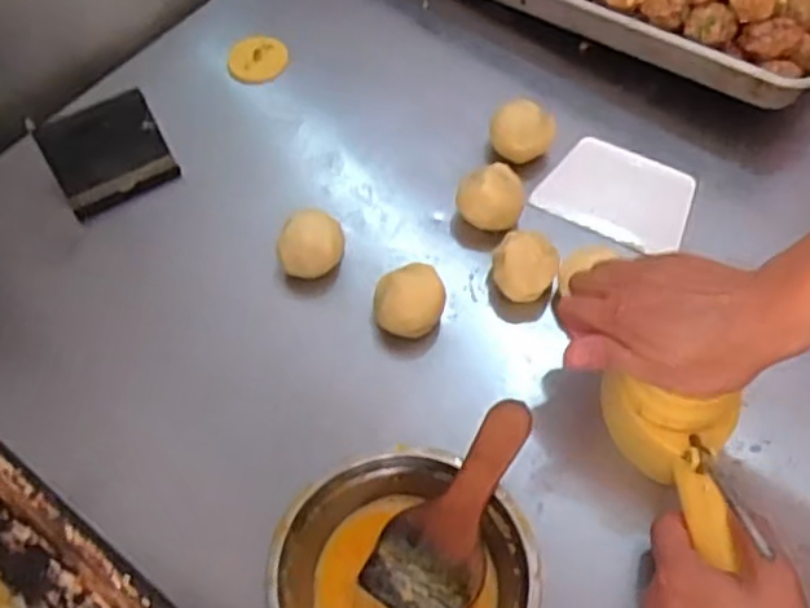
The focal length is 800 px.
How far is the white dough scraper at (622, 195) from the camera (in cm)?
70.7
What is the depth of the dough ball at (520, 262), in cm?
64.8
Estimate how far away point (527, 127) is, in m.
0.694
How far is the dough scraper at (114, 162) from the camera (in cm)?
71.2
